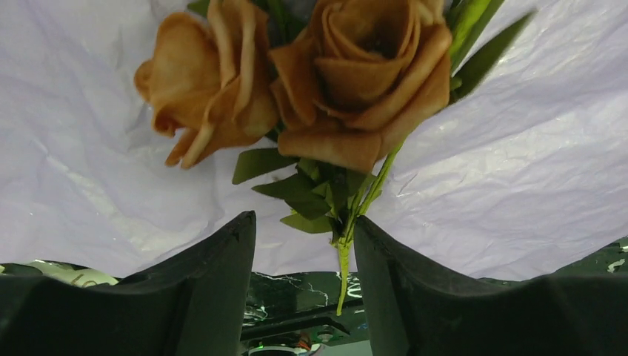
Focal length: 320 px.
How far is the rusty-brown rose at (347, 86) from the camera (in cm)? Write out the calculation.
Real size ≈ 4.5 cm
Edge pixels: (271, 86), (448, 86)
Size in the image = 448 − 271 = 177 px
Distance from the camera = focal length × real size ÷ size in the image = 320 × 4.5 ÷ 177 = 8.1 cm
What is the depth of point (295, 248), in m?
0.229
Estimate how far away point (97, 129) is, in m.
0.140
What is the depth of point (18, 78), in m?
0.120
